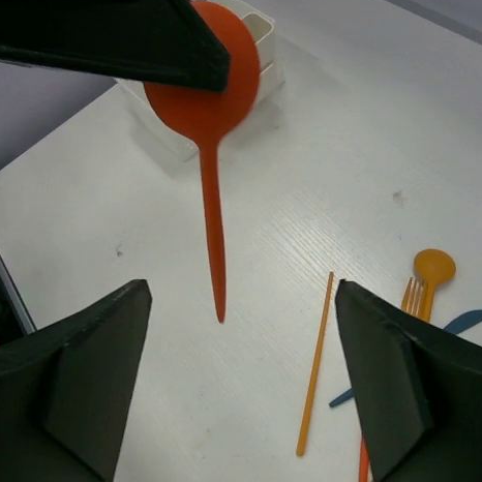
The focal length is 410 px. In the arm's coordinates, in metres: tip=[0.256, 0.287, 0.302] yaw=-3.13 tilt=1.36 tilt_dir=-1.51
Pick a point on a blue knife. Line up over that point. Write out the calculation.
Blue knife: at (470, 319)
Spot straight below the gripper: (305, 393)
Error right in the picture ≈ 0.167 m
Error up in the picture ≈ 0.065 m
Picture right, in the arm's axes = (cos(yaw), sin(yaw)) = (cos(-3.13), sin(-3.13)) = (-1.000, -0.012)
Picture up, in the arm's axes = (-sin(yaw), cos(yaw)) = (0.012, -1.000)
Move = error right · picture right + error up · picture up = 0.167 · (-1.000, -0.012) + 0.065 · (0.012, -1.000) = (-0.166, -0.067) m
Goal = tip + move = (0.256, 0.287) + (-0.166, -0.067) = (0.090, 0.220) m
Length of the move = √((-0.166)² + (-0.067)²) = 0.179 m
Lined up before the move (within 0.02 m)? 0.179 ≥ 0.02, so no
